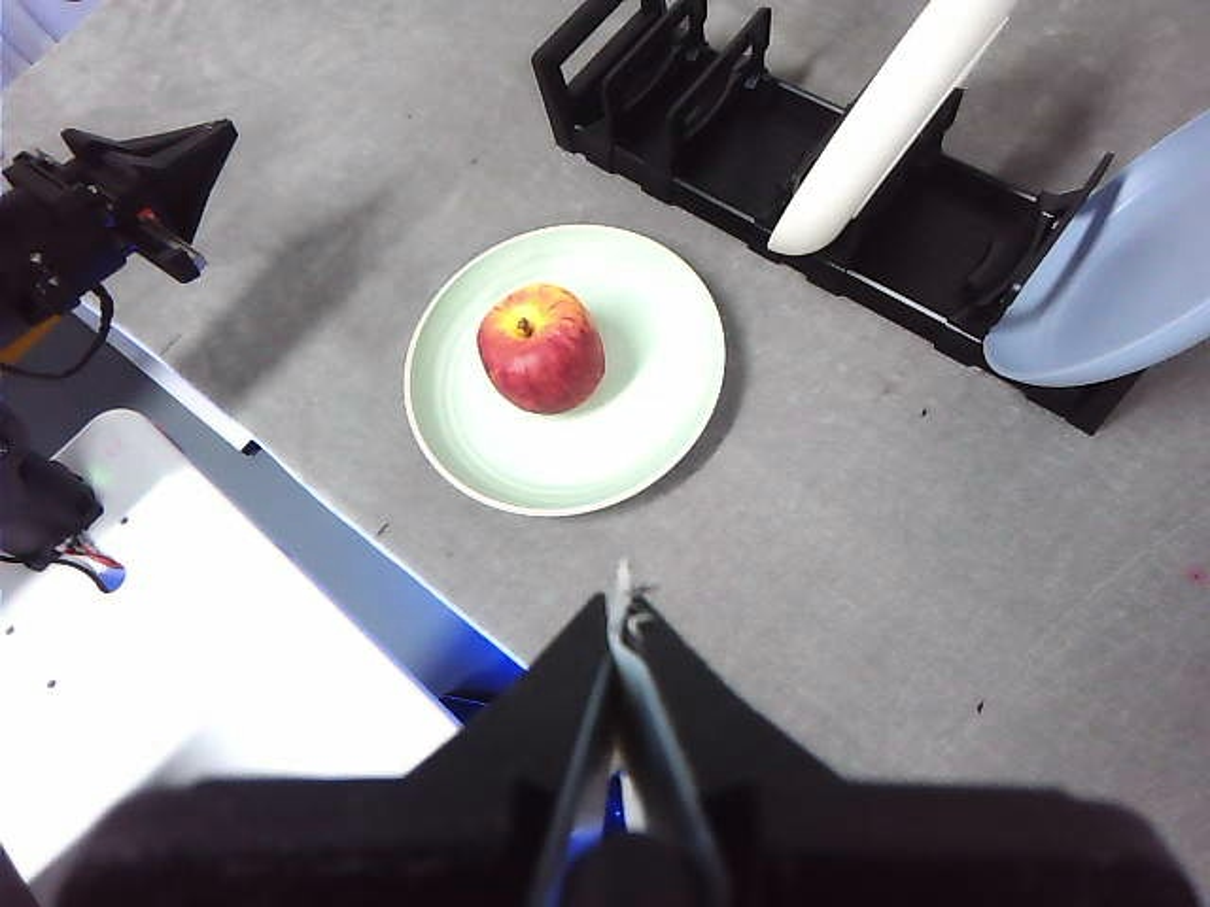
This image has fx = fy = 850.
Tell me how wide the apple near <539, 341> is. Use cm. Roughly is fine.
Just about 7 centimetres.
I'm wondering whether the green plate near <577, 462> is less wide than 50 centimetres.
yes
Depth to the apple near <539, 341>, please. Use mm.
It's 476 millimetres away.
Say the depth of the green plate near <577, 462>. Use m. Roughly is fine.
0.52 metres from the camera.
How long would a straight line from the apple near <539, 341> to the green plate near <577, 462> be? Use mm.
I'd say 82 millimetres.
